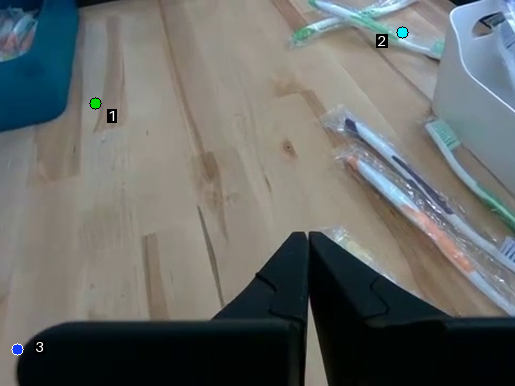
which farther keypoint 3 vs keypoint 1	keypoint 1
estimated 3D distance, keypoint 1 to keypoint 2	33.7 cm
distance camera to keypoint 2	37.9 cm
